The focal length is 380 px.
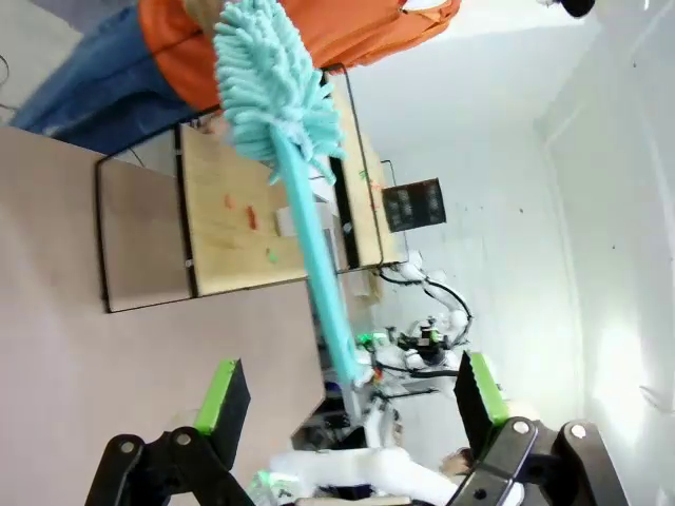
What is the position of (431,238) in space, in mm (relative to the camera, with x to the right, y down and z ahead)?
(972, -346, 4158)

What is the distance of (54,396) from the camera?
0.323 metres

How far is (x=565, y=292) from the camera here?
3627mm

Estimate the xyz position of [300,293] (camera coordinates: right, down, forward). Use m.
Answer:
(-0.146, 0.078, 1.228)

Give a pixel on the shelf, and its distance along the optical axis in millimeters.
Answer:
[227, 233], 469 millimeters

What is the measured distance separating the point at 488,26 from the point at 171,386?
2.922 metres

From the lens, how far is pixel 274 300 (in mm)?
1008

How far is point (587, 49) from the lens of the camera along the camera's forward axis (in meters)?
2.325

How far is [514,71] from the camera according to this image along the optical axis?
9.177ft

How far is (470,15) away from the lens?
2.158 meters

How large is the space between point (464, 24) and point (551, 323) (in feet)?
9.998

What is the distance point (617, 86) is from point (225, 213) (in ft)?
9.846

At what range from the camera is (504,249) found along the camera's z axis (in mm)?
3903

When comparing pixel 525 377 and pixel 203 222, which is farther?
pixel 525 377

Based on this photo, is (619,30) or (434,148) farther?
(434,148)

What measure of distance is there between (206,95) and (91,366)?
0.512 m

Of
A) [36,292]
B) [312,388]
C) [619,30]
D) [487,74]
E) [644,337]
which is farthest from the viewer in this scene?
[487,74]

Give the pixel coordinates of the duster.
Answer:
(276,84)

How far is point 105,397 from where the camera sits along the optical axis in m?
0.401
